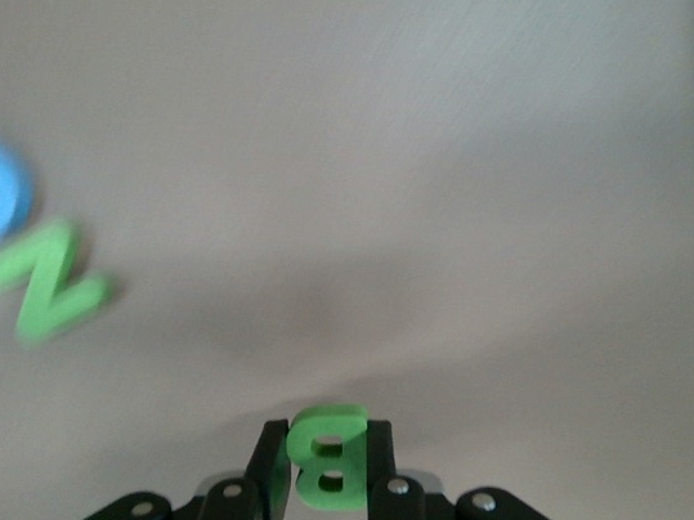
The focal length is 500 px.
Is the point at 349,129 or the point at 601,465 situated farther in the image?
the point at 601,465

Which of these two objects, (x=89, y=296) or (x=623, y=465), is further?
(x=623, y=465)

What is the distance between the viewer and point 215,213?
16.9 centimetres

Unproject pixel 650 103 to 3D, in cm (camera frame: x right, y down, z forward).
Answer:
(10.3, -5.3, 16.5)

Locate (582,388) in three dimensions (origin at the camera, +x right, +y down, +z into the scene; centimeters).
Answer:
(8.7, 4.7, 18.1)

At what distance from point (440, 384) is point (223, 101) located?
0.123 meters

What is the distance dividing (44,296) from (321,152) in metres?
0.102

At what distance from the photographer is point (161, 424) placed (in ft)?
0.591

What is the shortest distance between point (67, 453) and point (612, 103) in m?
0.228

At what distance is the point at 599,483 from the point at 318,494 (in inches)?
4.46

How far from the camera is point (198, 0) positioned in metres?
0.158

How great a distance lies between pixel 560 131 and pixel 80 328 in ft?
0.584

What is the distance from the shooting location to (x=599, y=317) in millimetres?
176

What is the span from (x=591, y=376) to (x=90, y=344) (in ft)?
0.591

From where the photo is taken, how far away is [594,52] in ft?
0.533

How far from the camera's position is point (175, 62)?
0.161m

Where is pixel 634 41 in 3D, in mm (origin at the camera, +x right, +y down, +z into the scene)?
(95, -72, 162)

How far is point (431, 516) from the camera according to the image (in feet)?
0.363

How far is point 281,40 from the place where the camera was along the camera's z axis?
0.161 meters

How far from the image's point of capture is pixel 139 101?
163 mm
